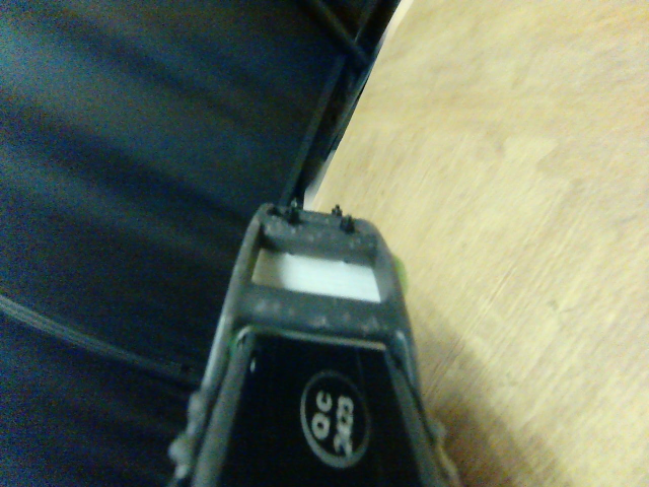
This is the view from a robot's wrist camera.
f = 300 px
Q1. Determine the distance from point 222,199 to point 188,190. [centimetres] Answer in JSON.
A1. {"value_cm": 7.4}

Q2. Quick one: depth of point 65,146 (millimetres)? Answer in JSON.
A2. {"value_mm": 559}

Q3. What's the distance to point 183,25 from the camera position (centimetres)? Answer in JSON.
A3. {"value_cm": 57.4}

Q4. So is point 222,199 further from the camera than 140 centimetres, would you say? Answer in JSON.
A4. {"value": false}

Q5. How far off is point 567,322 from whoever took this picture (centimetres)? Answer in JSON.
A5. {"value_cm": 12.8}

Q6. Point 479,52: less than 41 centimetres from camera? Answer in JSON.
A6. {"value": true}

